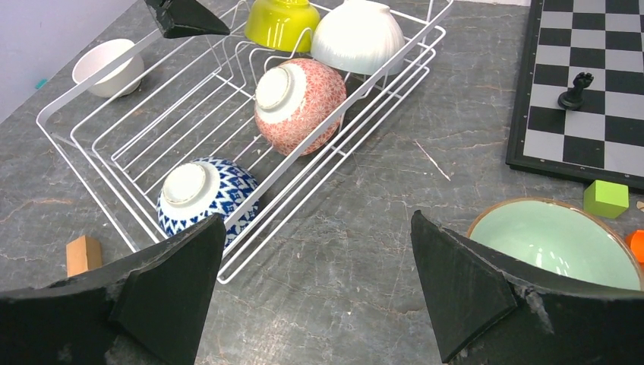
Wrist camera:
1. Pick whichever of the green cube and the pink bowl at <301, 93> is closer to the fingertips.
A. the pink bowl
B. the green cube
A
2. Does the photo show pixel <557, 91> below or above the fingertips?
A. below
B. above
B
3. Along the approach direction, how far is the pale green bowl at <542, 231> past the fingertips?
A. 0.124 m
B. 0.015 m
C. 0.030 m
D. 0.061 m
D
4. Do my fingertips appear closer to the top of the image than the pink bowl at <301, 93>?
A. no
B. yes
A
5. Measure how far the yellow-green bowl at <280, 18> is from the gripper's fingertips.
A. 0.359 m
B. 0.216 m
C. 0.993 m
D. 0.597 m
A
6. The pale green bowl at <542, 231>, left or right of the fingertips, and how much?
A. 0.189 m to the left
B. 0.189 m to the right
B
